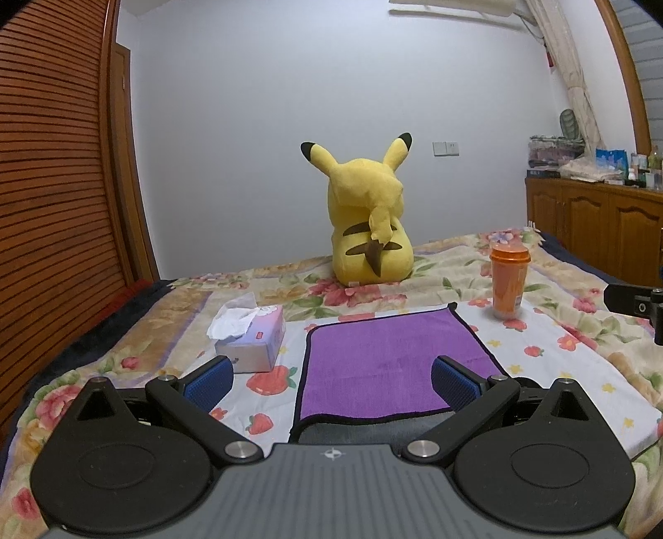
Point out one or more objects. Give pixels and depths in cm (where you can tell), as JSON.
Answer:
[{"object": "yellow plush toy", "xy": [369, 232], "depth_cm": 81.9}, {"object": "tissue box", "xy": [253, 336], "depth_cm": 47.7}, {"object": "wooden cabinet", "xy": [601, 224]}, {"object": "orange cup", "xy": [509, 286], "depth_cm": 50.9}, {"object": "purple towel", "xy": [385, 361], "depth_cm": 46.4}, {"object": "slatted wardrobe", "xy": [54, 187]}]

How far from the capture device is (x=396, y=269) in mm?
833

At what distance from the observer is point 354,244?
83.3cm

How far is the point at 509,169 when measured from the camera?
1706 millimetres

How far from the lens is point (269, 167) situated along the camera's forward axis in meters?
1.706

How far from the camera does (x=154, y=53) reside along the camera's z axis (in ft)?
4.482

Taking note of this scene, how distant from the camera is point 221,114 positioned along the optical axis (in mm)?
1573

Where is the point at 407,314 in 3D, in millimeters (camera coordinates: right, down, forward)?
(146, 54, 612)

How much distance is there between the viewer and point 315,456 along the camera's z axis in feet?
0.191

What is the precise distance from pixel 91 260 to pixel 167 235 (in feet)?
4.075

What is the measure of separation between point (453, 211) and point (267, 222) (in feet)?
3.805

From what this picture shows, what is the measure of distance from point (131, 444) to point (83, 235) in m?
0.900

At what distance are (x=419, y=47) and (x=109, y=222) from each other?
1927 mm

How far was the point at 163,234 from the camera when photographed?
1.808 metres

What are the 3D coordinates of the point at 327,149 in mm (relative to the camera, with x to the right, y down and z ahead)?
(-45, -809, 1682)

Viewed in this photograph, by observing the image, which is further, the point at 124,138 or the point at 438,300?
the point at 124,138

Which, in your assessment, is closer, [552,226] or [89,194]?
[89,194]

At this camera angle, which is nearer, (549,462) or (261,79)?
(549,462)
